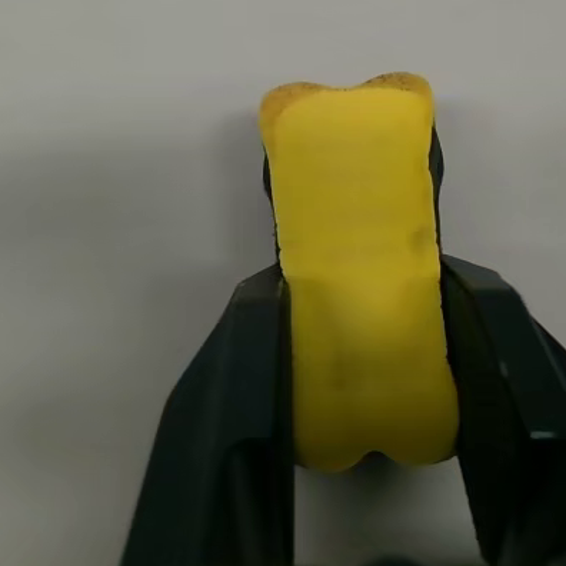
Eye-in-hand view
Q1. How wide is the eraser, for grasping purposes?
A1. approximately 0.023 m

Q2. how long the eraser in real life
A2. approximately 0.057 m

